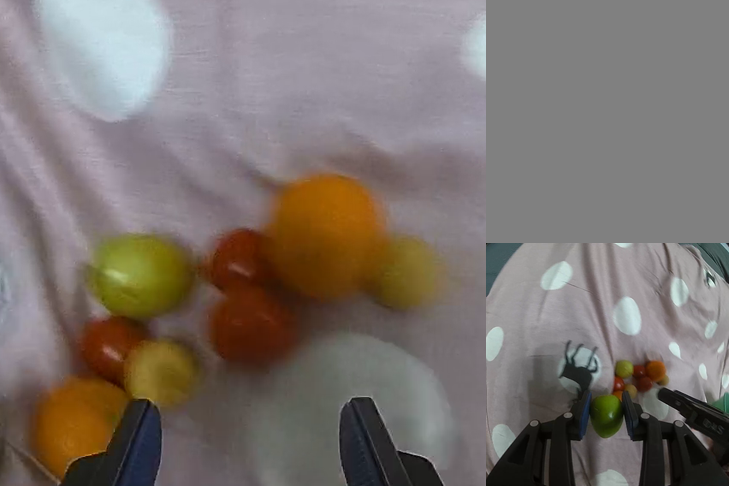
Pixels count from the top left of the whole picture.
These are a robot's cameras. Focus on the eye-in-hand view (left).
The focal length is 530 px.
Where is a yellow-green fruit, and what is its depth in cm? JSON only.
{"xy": [141, 276], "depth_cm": 19.3}
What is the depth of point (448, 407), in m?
0.162
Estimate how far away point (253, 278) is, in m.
0.191
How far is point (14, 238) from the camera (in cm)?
20.1
